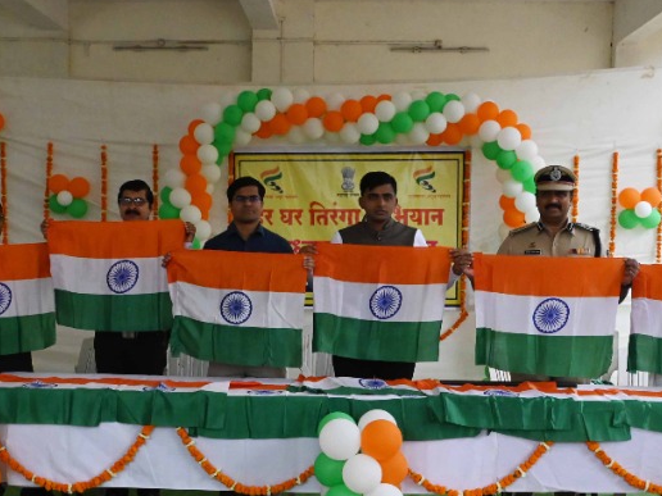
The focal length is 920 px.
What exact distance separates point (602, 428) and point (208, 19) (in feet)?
25.3

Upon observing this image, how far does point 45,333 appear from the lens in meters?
4.62

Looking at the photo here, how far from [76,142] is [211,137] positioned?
1.04 m

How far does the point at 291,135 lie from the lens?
24.0 ft

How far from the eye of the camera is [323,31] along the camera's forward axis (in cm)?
1035

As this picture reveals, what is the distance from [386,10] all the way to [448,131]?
374 cm

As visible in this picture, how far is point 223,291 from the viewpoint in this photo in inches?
174

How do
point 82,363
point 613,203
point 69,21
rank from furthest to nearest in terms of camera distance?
point 69,21, point 613,203, point 82,363

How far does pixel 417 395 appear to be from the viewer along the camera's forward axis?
12.7 ft

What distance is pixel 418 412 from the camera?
3810 millimetres

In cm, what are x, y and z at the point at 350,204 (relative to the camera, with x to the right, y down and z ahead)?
(15, -33, 743)

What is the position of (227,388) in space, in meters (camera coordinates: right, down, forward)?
(-0.46, 0.63, 4.02)

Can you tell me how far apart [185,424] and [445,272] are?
145 cm

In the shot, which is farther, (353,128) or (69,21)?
(69,21)

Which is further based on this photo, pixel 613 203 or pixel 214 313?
pixel 613 203

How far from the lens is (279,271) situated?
4.40m

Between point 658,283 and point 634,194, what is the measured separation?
2.47 meters

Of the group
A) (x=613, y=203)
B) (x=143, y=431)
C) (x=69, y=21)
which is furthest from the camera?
(x=69, y=21)

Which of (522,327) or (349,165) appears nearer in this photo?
(522,327)

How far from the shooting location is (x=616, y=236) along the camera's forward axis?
6865 millimetres

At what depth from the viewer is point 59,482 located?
3.81m

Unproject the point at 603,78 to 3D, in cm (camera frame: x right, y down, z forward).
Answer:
(193, -118, 684)

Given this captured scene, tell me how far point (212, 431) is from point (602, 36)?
8.07m
